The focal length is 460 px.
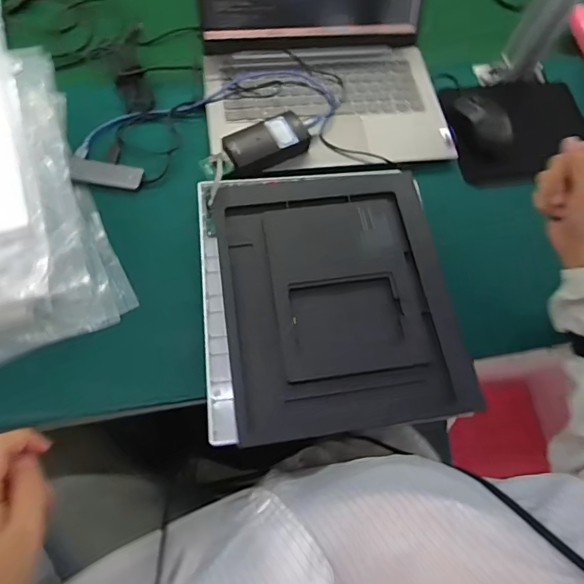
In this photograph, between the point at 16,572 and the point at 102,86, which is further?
the point at 102,86

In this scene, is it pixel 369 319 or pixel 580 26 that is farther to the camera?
pixel 580 26

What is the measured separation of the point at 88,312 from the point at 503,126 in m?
0.593

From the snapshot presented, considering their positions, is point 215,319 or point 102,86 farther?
point 102,86

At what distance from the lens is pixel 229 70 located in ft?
2.177

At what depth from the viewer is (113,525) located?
0.607 metres

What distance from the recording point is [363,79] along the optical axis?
0.690 meters

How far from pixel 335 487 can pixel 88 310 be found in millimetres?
330

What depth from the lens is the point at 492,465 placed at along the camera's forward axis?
114.7 centimetres

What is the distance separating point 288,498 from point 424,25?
1.095 metres

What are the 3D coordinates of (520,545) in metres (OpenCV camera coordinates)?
(0.130, 0.144, 0.263)

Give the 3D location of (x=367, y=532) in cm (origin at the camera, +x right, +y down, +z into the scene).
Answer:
(4.7, 14.8, 28.3)

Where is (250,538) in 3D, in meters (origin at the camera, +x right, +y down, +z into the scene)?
(-0.028, 0.169, 0.317)

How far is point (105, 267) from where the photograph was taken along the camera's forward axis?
531mm

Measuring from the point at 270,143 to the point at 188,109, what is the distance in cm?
14.4

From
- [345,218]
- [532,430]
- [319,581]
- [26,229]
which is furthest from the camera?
[532,430]

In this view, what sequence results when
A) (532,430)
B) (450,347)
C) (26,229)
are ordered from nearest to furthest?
(26,229) → (450,347) → (532,430)

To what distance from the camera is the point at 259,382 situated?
463 millimetres

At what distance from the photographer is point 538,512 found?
11.49 inches

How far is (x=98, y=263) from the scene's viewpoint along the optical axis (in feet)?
1.739

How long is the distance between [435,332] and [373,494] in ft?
0.757

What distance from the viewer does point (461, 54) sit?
1040 millimetres

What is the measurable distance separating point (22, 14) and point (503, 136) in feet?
2.368
